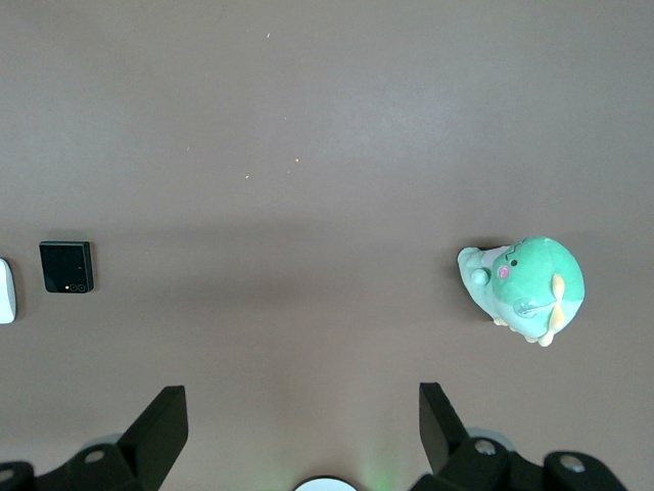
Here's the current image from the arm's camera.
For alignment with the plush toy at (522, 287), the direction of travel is right.
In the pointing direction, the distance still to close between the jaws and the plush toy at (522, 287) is 298 mm.
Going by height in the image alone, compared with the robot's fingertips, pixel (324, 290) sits higher.
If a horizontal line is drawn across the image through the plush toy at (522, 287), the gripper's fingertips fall below it.
